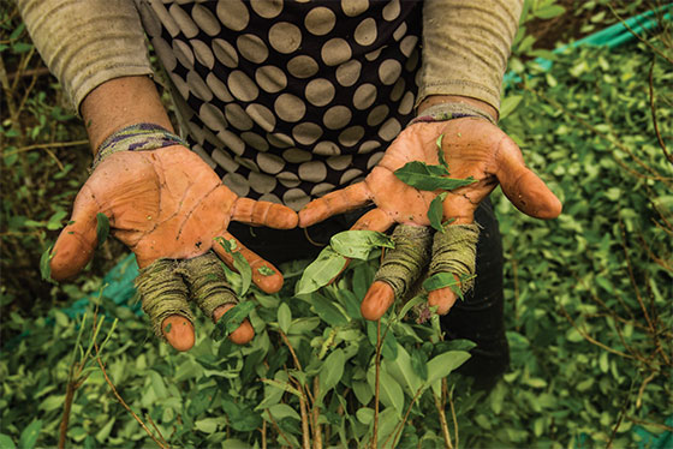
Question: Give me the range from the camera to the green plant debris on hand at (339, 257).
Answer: approximately 40.5 centimeters

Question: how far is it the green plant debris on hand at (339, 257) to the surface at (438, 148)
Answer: approximately 10.5 centimeters

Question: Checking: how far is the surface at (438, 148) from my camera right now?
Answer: approximately 43.2 centimeters

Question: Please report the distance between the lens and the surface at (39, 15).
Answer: approximately 46.5 centimeters

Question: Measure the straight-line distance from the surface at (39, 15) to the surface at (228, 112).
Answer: approximately 15.7 centimeters

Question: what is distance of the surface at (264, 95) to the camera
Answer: approximately 47.8 centimeters

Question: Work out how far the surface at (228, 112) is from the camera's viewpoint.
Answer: approximately 49.1 centimeters

